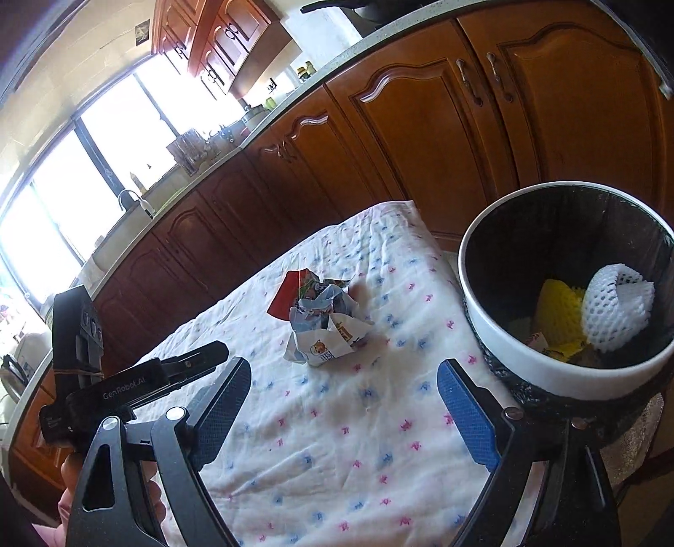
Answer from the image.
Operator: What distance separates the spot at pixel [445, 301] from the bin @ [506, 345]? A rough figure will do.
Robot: Straight line: 74 millimeters.
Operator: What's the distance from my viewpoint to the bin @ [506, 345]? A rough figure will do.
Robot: It's roughly 120 millimeters from the lens.
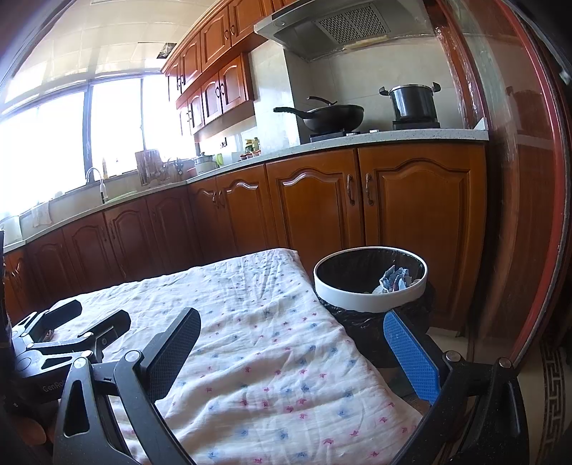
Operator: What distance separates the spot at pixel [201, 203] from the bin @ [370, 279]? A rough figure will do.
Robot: Straight line: 1403 millimeters.
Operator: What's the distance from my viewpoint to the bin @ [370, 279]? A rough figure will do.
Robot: It's roughly 468 millimeters from the lens.
